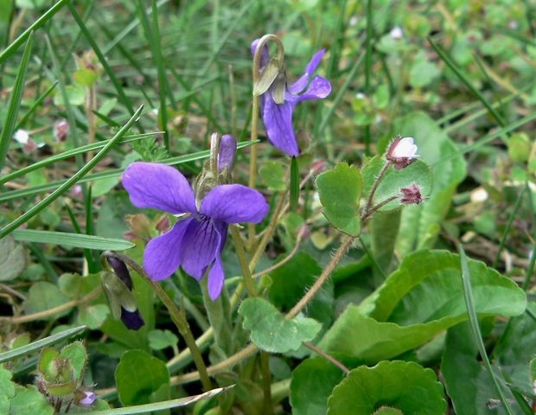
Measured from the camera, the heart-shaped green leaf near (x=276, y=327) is 146 millimeters away.
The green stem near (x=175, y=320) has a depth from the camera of 148 millimeters.
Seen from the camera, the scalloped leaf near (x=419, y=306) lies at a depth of 168 millimeters.
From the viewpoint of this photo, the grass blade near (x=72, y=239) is 150 millimeters away.
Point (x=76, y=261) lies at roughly 191 millimeters from the camera.
